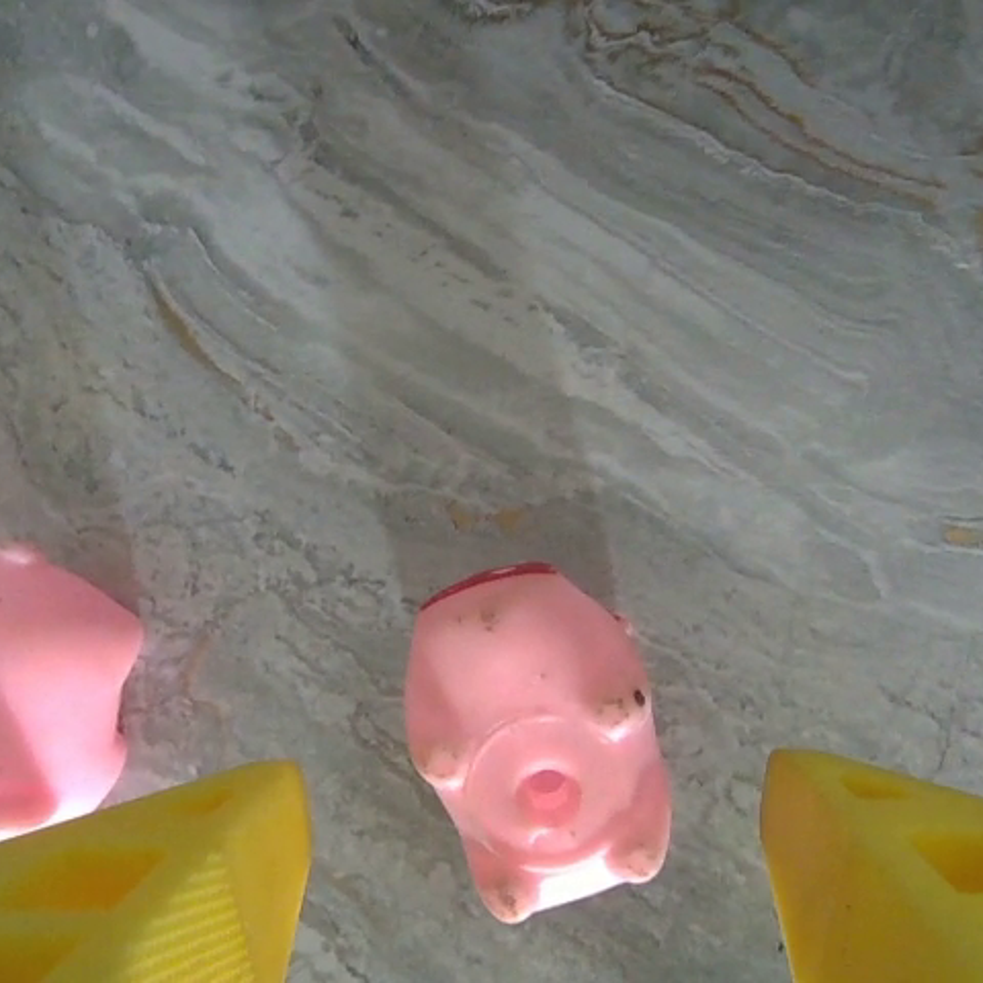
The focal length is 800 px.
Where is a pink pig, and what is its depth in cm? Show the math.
Pixel: (531, 732)
Endpoints: (421, 773), (651, 699)
Apparent span = √((651 − 421)² + (773 − 699)²) = 242 px
True span ≈ 3.1 cm
Distance = focal length × true span ÷ apparent span = 800 × 3.1 ÷ 242 = 10.2 cm
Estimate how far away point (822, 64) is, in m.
0.13
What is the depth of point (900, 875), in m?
0.06
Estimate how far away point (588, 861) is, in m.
0.10
